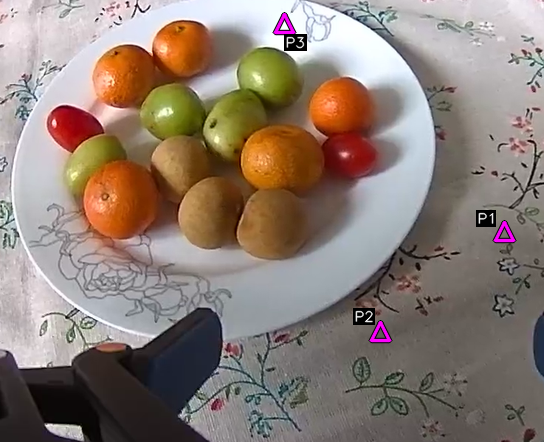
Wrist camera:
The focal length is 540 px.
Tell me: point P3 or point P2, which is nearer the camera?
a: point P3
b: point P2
b: point P2
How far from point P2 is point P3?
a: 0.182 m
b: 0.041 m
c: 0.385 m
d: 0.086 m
a: 0.182 m
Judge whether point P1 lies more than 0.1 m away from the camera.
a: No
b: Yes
b: Yes
